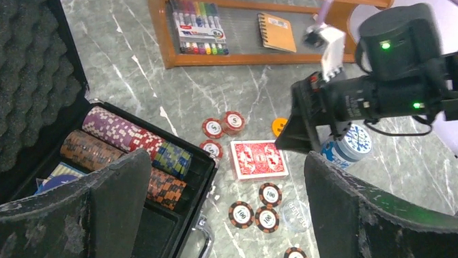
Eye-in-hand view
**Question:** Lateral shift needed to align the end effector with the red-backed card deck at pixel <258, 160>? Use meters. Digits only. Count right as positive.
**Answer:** +0.036

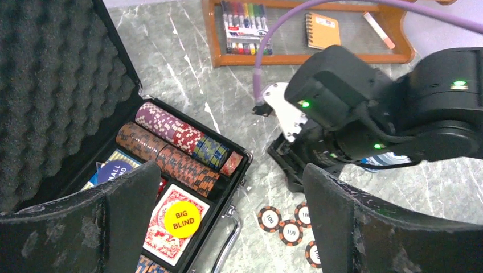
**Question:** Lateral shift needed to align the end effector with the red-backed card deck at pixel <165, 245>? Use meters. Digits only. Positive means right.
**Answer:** -0.095

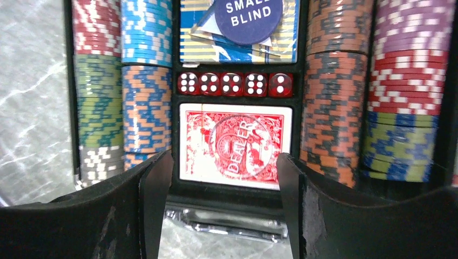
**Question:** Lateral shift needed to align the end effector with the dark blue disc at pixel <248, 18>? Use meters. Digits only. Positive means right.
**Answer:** +0.016

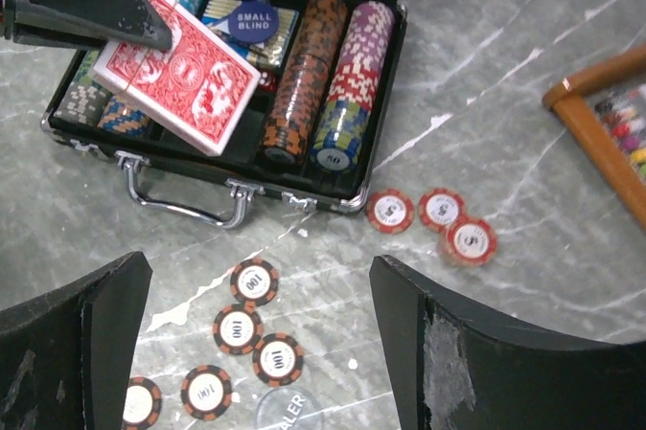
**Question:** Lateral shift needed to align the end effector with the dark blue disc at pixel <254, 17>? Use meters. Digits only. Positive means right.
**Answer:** -0.015

